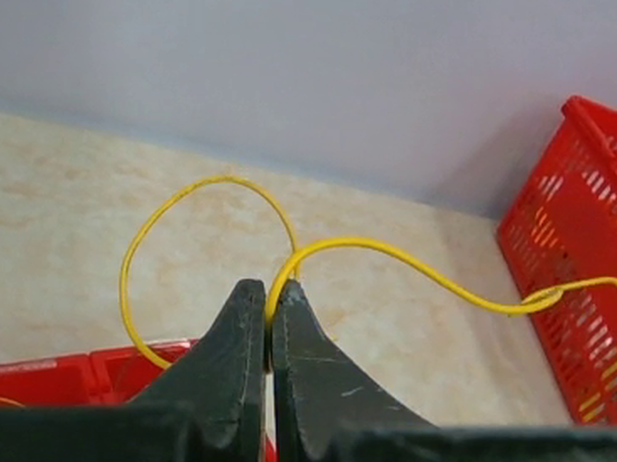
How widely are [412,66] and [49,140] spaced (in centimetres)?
46.7

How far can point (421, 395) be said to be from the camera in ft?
2.414

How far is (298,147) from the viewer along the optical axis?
0.916 metres

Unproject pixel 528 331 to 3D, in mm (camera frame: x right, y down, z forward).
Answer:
(294, 135, 903)

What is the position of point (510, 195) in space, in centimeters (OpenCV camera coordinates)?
(32.3, -5.7, 107.5)

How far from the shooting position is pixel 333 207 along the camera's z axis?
36.07 inches

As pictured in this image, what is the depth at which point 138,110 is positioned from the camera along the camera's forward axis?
821mm

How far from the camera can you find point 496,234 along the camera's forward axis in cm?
104.3

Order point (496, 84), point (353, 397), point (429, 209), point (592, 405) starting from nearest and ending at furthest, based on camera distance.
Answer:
point (353, 397)
point (592, 405)
point (496, 84)
point (429, 209)

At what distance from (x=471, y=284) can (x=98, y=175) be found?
52.3cm

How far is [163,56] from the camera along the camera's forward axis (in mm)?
776

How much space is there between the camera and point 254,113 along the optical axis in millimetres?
862

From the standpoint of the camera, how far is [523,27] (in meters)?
0.851

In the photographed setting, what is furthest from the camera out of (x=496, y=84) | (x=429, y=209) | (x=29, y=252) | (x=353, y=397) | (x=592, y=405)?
(x=429, y=209)

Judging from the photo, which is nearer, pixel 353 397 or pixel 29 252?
pixel 353 397

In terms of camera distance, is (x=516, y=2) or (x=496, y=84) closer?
(x=516, y=2)

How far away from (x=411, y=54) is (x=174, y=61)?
0.302 m

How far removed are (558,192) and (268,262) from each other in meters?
0.416

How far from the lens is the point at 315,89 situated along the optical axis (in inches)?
33.65

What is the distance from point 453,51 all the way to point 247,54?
0.268m

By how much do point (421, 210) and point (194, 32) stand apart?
442 mm

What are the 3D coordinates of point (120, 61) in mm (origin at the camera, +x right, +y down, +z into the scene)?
(-225, -204, 768)

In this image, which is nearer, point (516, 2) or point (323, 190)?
point (516, 2)
